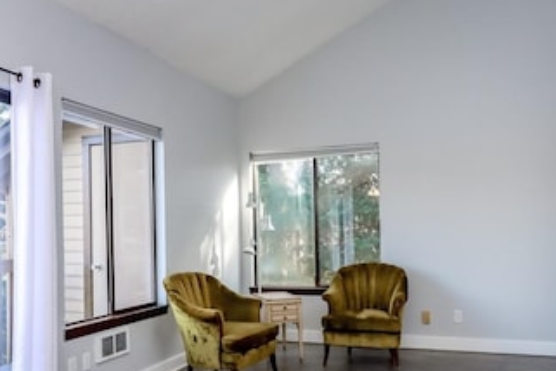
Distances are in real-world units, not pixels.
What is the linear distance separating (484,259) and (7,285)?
13.7ft

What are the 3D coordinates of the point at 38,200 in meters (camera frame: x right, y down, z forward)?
(-1.41, 0.09, 3.13)

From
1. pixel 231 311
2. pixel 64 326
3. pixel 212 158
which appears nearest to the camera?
pixel 64 326

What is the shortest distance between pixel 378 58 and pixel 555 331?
125 inches

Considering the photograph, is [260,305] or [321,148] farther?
[321,148]

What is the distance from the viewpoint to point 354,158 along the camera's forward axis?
585 cm

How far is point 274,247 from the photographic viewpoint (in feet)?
19.9

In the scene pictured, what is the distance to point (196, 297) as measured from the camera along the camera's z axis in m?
4.53

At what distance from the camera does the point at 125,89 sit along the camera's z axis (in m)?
4.28

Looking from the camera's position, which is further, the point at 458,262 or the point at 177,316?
the point at 458,262

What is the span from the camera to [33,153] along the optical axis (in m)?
3.16

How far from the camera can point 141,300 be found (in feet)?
15.0

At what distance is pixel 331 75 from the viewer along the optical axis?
5885 mm

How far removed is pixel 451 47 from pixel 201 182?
2778mm

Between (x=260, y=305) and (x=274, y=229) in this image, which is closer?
(x=260, y=305)

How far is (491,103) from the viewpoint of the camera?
5.35 m

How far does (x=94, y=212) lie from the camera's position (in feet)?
14.4

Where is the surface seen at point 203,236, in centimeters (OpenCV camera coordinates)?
(-75, 53, 534)

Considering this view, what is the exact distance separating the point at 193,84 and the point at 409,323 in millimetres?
3201

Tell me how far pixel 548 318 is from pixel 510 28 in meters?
2.73

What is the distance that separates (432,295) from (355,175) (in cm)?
147

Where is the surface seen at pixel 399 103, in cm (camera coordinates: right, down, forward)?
(122, -81, 564)

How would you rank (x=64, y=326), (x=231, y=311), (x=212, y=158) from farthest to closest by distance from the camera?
1. (x=212, y=158)
2. (x=231, y=311)
3. (x=64, y=326)
